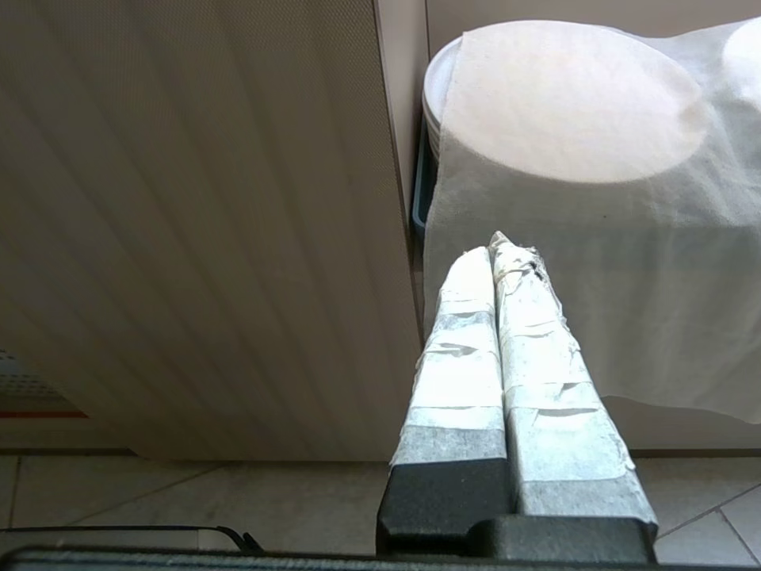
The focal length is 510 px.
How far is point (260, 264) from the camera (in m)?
0.386
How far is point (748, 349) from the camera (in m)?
0.466
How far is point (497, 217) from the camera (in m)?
0.370
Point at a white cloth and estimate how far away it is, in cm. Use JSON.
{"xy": [750, 252], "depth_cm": 38.0}
